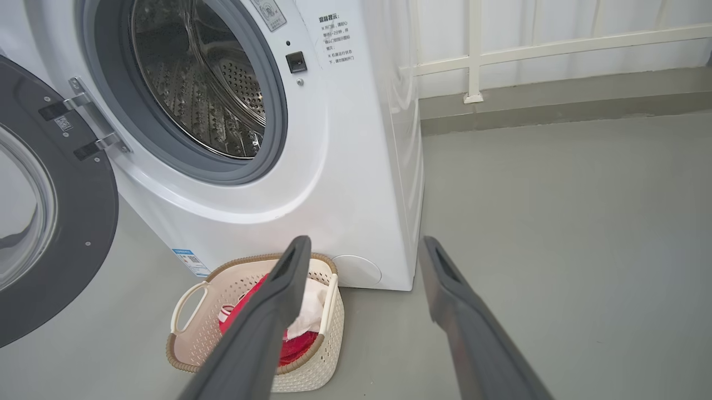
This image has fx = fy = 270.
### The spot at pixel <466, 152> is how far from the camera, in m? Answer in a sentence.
In this image, the depth of the spot at pixel <466, 152> is roughly 0.964 metres.

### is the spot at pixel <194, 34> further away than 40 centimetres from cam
yes

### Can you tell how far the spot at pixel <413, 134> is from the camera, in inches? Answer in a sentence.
The camera sees the spot at pixel <413, 134> at a depth of 24.3 inches.

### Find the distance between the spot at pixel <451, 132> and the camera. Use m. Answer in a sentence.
The range from the camera to the spot at pixel <451, 132> is 1.090 metres.

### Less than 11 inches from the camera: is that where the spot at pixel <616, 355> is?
no

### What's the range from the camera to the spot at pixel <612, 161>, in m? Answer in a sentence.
Measured from the camera, the spot at pixel <612, 161> is 0.741 metres away.

